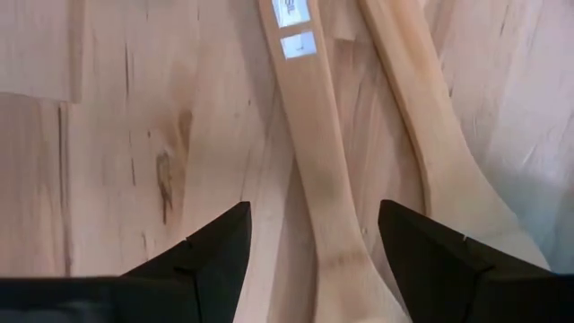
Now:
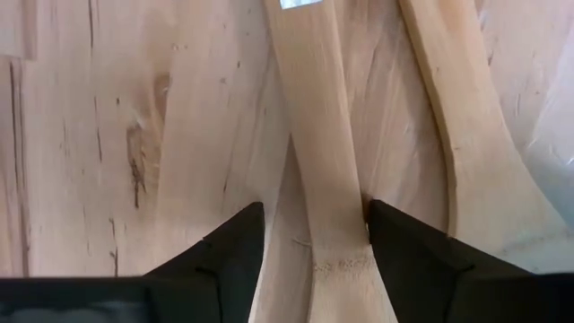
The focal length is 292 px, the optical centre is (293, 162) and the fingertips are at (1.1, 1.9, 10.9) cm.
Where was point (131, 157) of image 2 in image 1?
[160, 180]
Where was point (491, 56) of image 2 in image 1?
[451, 89]
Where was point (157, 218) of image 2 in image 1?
[182, 231]
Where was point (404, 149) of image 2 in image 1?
[388, 165]
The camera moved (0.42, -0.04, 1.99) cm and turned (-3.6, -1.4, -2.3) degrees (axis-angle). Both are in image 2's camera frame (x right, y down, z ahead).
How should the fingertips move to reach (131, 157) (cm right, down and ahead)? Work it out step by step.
Same point in image 1: (160, 180)
Lens distortion: small
Without the rotation = (160, 180) rotated by (3.6, 1.4, 2.3) degrees = (168, 156)
Shift in x = 168 − 131 = 37 px
Pixels from centre = 168 − 293 = -125 px
Depth = (focal length × move right − pixels from centre × move ahead) / shift = (292 × 0.42 − (-125) × 1.99) / 37 = (122.64 − (-248.75)) / 37 = 371.39 / 37 = 10.0 cm
Right of the camera = (x − centre x) × depth / focal length = (131 − 293) × 10.0 / 292 = -5.5 cm
Down from the camera = (y − centre y) × depth / focal length = (157 − 162) × 10.0 / 292 = -0.2 cm
From the fingertips = (right, down, depth) − fingertips = (-5.5, -0.2, 10.0) − (1.1, 1.9, 10.9) = (-6.6, -2.1, -0.9) cm
Is that point where the fingertips would close? no
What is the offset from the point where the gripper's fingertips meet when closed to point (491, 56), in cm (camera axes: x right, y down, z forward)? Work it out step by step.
Same point in image 1: (451, 89)
Lens distortion: small
Without the rotation = (451, 89) rotated by (3.6, 1.4, 2.3) degrees = (467, 75)
Shift in x = 467 − 491 = -24 px
Pixels from centre = 467 − 293 = 174 px
Depth = (focal length × move right − pixels from centre × move ahead) / shift = (292 × 0.42 − 174 × 1.99) / (-24) = (122.64 − 346.26) / (-24) = -223.62 / (-24) = 9.3 cm
Right of the camera = (x − centre x) × depth / focal length = (491 − 293) × 9.3 / 292 = 6.3 cm
Down from the camera = (y − centre y) × depth / focal length = (56 − 162) × 9.3 / 292 = -3.4 cm
From the fingertips = (right, down, depth) − fingertips = (6.3, -3.4, 9.3) − (1.1, 1.9, 10.9) = (5.2, -5.3, -1.6) cm
Is that point where the fingertips would close? no
